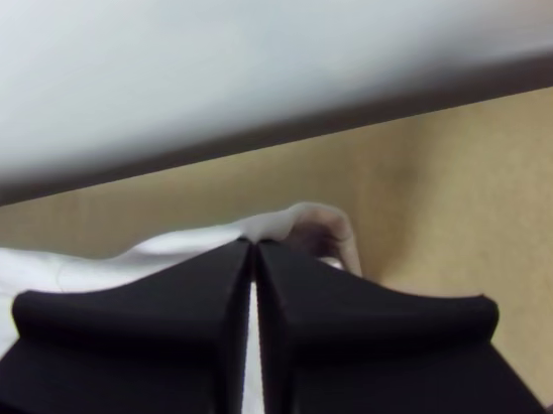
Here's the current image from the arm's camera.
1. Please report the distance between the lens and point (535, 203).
Roughly 6.5 inches
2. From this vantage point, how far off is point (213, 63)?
Roughly 7.5 inches
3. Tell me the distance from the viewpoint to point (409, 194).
Roughly 7.7 inches
